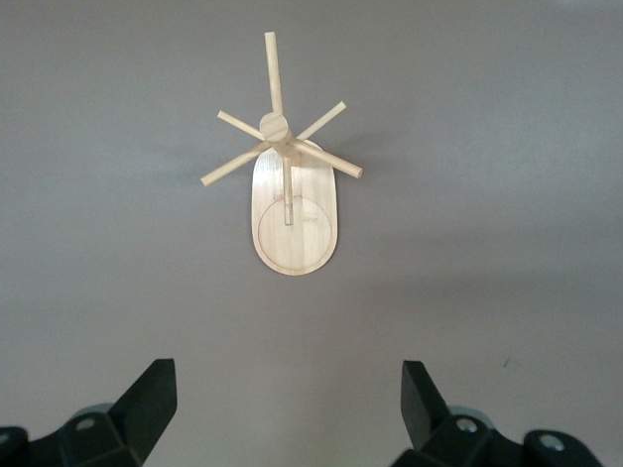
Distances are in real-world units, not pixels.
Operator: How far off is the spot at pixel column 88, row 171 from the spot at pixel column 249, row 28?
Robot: It comes to 345 mm.
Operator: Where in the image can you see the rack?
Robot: column 290, row 194
